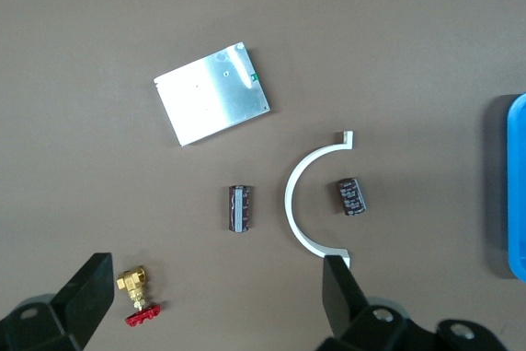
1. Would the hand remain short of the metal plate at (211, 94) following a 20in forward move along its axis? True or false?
False.
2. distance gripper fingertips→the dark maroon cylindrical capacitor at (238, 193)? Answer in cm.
33.0cm in a straight line.
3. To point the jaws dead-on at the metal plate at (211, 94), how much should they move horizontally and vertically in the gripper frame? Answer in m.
It's 0.028m left and 0.094m up in the gripper's frame.
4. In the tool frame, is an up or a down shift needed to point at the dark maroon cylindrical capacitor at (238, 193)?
It's down in the gripper's frame.
